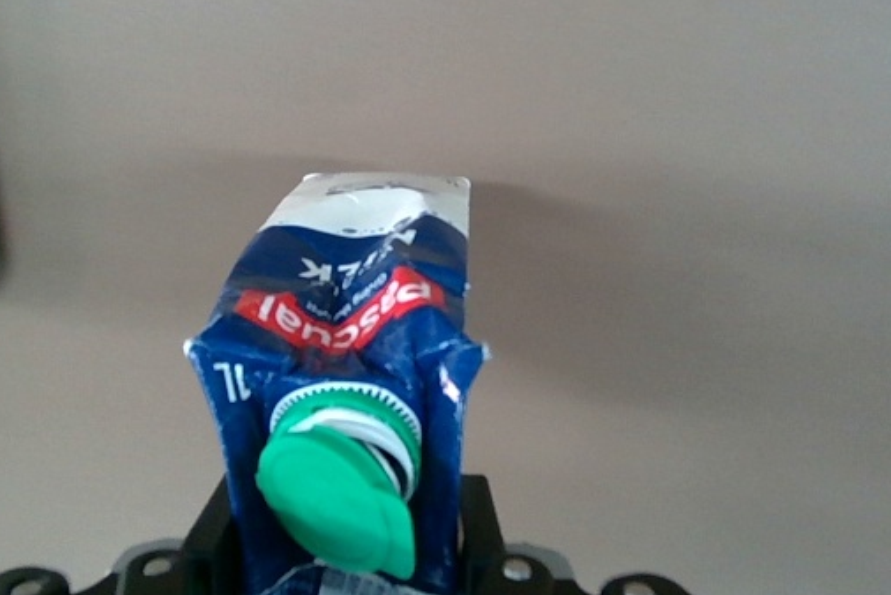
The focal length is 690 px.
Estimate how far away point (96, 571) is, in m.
0.497
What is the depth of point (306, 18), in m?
0.351
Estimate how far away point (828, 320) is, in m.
0.386
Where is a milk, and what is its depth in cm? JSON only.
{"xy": [350, 352], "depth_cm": 13.5}
